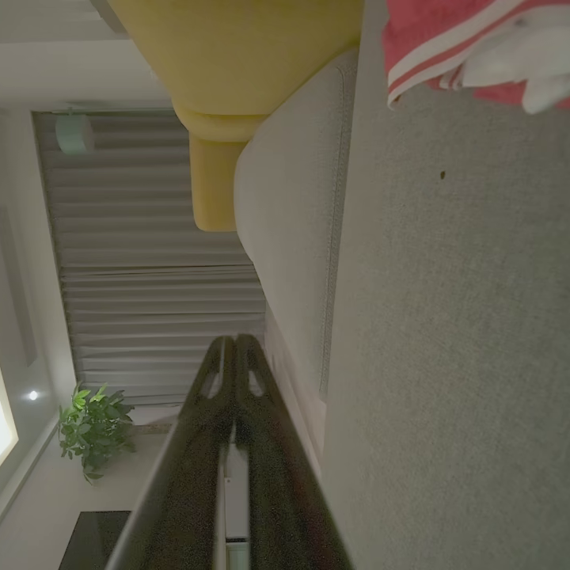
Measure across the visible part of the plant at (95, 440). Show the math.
Physical span ≈ 77.3 cm
Endpoints: (92, 390), (98, 478)
Span in pixels = √((98 − 92)² + (478 − 390)²) = 88 px
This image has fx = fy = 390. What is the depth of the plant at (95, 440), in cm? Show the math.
Depth = focal length × physical span / span in pixels = 390 × 77.3 / 88 = 342.6 cm
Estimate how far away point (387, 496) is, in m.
0.27
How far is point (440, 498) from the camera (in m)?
0.20
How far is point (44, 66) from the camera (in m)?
1.87
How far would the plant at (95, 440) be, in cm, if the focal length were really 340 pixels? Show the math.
Depth = focal length × physical span / span in pixels = 340 × 77.3 / 88 = 298.7 cm
